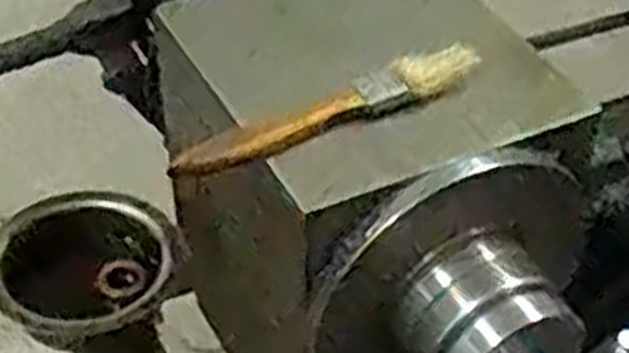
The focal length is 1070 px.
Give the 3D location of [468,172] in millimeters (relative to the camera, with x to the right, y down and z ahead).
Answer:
(66, -2, 462)

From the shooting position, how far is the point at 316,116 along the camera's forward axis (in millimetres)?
475

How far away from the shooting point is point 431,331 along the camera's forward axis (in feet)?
1.538

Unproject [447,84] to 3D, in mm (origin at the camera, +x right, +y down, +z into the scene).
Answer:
(62, -43, 496)

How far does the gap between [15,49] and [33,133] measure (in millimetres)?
1219

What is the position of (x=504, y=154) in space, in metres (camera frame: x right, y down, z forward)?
(0.084, -0.010, 0.474)

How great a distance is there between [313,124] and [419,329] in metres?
0.102

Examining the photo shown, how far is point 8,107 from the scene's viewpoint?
6.026ft

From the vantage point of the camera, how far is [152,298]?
2.414 ft

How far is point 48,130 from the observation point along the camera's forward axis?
184.3 centimetres

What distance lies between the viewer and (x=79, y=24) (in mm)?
677

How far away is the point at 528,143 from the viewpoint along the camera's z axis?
48.2 cm

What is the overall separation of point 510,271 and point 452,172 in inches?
2.30

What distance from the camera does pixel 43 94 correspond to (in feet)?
6.029

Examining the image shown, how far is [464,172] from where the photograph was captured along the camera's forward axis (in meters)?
0.459
